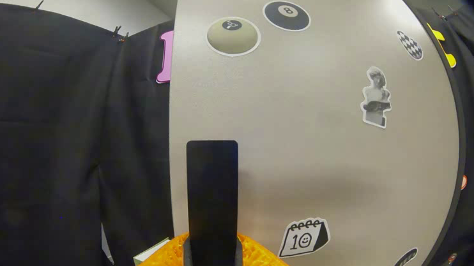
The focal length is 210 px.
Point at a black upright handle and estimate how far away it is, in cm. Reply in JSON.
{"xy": [213, 212], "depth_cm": 13.5}
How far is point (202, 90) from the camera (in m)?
0.176
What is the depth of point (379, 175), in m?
0.165
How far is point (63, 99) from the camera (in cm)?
50.5
